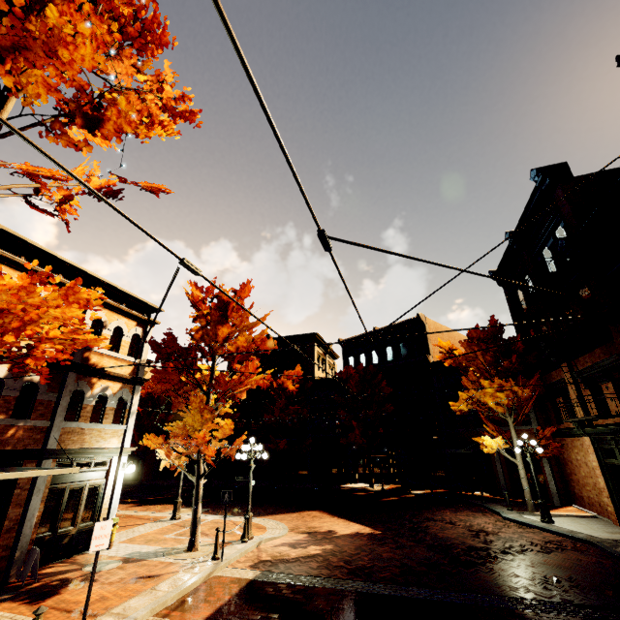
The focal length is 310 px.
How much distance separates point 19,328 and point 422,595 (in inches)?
409

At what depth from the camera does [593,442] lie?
14.3m

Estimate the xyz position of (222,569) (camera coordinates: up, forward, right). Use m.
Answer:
(-8.03, 9.60, -2.72)

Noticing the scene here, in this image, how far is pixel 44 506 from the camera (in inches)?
399

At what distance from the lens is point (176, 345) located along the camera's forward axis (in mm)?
11375

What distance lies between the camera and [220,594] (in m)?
8.02

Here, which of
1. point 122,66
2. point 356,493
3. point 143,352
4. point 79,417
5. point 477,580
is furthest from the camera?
point 356,493

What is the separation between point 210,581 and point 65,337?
7.93 metres

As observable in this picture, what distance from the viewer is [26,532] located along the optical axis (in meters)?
9.25

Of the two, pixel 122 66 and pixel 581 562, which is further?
pixel 581 562

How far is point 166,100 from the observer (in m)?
7.80

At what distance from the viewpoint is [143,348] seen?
14.3 metres

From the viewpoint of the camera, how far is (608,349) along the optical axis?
41.5 feet

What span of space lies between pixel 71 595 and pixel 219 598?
3.78 m

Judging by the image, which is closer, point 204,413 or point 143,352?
point 204,413

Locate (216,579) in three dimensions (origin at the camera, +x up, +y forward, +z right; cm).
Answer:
(-774, 890, -268)

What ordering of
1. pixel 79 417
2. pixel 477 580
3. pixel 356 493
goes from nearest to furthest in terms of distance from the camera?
pixel 477 580, pixel 79 417, pixel 356 493

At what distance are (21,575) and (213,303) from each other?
9.58m

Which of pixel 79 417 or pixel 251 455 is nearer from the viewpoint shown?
pixel 79 417

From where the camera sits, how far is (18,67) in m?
6.29

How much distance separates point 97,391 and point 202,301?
213 inches

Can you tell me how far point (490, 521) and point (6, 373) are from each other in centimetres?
2052

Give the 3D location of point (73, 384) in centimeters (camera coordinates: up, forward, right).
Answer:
(-265, 1110, -848)
